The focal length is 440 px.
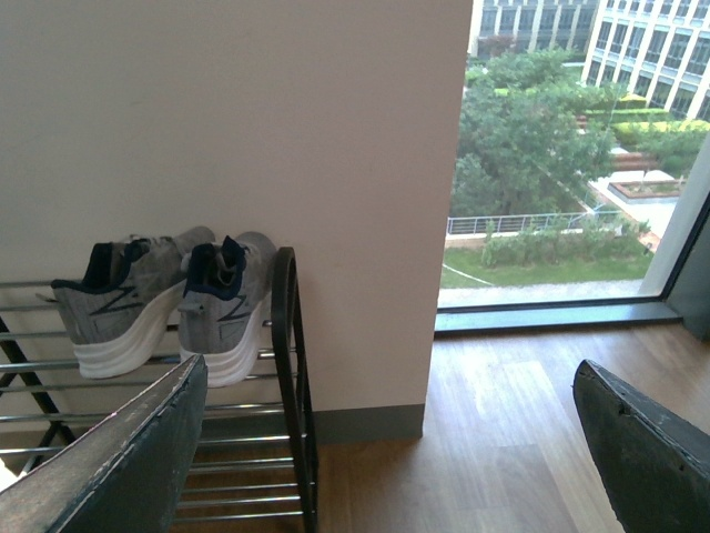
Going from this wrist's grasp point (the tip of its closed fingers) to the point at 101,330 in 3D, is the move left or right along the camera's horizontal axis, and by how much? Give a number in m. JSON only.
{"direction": "left", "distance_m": 0.278}

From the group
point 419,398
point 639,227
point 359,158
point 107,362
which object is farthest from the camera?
point 639,227

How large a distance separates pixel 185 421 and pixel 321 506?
909mm

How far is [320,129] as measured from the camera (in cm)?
58.4

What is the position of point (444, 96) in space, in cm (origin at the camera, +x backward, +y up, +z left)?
(-57.2, 22.8, -11.6)

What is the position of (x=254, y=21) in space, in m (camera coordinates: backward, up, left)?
(-0.508, 0.290, 0.117)

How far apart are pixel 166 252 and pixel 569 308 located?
4.044ft

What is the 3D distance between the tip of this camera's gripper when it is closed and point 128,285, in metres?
0.45

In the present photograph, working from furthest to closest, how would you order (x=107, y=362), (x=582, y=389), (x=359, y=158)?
(x=359, y=158), (x=107, y=362), (x=582, y=389)

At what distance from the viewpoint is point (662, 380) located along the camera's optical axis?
114.8 centimetres

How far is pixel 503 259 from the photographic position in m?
1.22

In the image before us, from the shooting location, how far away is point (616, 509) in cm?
8.6

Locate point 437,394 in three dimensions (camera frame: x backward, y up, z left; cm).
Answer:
(-111.9, -31.2, -20.9)

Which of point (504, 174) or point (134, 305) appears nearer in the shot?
point (134, 305)

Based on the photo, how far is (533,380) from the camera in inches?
45.49

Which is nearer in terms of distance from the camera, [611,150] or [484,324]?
[611,150]

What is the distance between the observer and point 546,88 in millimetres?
937

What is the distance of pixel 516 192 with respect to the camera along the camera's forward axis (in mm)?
1094

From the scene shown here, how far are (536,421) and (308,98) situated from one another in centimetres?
90.0

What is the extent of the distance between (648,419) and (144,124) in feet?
2.05

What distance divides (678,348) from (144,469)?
1.52 meters

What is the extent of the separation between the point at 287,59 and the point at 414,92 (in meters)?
0.16

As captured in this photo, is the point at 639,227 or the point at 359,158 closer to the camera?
the point at 359,158

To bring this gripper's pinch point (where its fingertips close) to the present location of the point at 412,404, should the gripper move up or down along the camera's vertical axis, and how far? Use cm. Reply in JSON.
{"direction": "down", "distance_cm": 26.4}

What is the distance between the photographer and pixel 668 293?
131.8 centimetres

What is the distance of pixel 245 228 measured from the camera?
65.5 centimetres

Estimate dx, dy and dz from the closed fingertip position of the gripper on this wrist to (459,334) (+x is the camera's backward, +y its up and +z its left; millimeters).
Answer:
(-1199, -163, -299)
